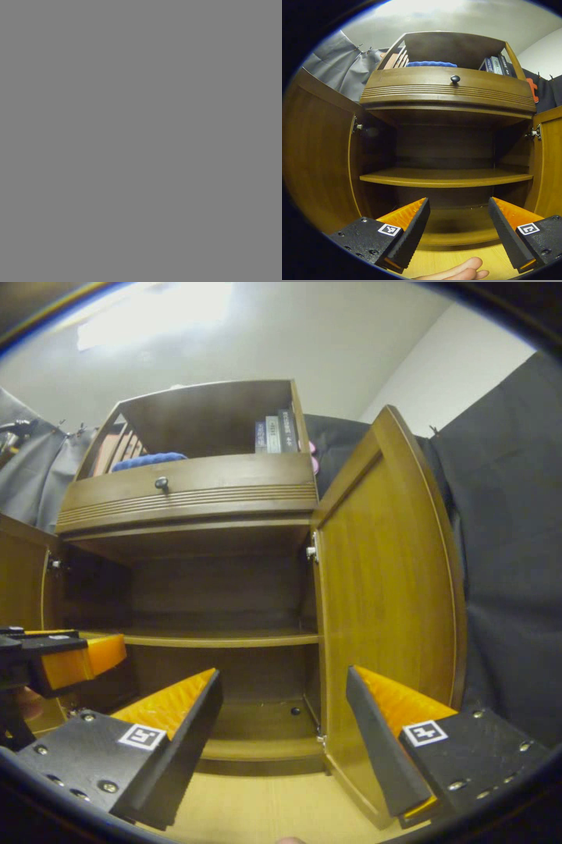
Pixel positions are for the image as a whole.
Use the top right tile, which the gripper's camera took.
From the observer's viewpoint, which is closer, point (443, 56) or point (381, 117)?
point (381, 117)

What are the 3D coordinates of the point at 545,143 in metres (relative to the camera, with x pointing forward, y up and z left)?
(0.202, -0.009, -0.310)

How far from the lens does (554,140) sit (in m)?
0.169

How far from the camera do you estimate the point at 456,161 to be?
1.917 feet

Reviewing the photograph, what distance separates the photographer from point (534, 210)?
188 millimetres

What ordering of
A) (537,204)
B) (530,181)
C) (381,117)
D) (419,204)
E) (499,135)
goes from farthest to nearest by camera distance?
(499,135), (381,117), (530,181), (537,204), (419,204)

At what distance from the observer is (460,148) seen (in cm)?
58.0

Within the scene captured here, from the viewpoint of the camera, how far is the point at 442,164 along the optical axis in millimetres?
597

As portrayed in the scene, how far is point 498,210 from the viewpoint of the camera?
89 millimetres

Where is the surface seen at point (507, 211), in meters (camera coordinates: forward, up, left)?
(0.082, -0.083, -0.077)

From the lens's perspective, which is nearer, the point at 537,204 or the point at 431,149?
the point at 537,204

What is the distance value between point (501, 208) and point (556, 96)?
1.100 metres

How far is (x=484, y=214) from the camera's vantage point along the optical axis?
1.424 feet

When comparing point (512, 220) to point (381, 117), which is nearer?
point (512, 220)

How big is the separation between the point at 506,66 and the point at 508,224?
0.619 m

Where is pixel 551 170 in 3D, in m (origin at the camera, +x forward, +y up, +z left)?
(0.171, -0.088, -0.305)

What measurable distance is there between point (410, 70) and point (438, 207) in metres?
0.685

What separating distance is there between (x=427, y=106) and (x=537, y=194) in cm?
40.5

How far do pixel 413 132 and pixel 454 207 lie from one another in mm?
490

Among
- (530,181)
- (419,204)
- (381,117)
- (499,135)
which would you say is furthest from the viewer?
(499,135)

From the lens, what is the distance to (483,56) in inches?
19.55

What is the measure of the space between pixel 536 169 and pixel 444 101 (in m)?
0.331

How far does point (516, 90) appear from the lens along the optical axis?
25.4cm
